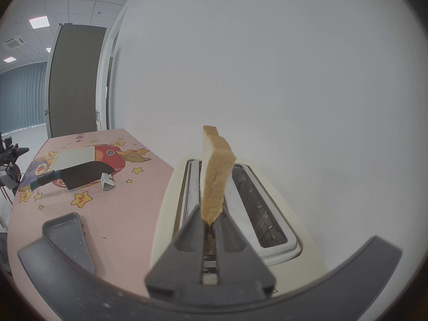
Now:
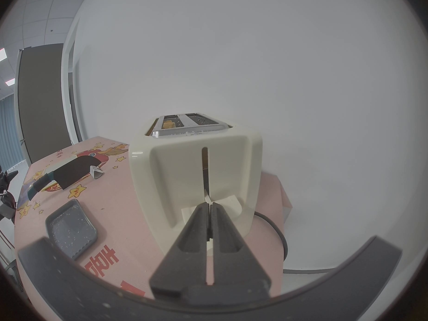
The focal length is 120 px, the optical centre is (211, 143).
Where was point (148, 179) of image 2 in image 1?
moved
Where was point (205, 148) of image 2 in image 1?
moved
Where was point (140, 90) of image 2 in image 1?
[175, 100]
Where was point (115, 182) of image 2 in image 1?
[124, 205]
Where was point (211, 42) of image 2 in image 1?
[279, 66]
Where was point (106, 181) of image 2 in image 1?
[115, 198]
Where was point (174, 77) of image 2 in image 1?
[220, 98]
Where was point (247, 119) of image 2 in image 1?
[298, 180]
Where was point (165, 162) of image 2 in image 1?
moved
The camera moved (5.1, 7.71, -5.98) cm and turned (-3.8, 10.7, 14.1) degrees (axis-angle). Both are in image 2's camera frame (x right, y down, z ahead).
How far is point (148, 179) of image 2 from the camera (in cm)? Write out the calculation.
Match in image 1: it moved, so can't triangulate
Depth by eye ≈ 7.5 cm
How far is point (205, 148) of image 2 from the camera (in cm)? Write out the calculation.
Match in image 1: it moved, so can't triangulate
Depth by eye ≈ 8.8 cm
